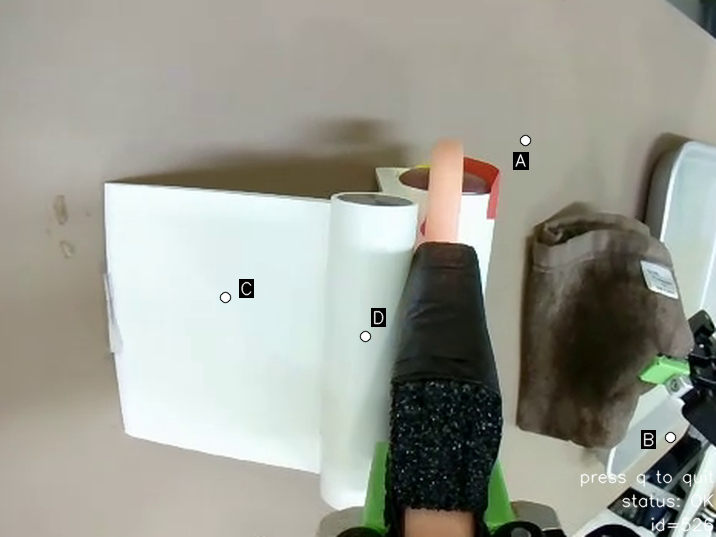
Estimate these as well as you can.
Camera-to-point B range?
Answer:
0.742 m
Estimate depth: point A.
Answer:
0.324 m
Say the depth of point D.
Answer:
0.164 m
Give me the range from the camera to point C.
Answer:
0.186 m
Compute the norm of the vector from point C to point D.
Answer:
0.053 m
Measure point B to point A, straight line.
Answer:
0.658 m
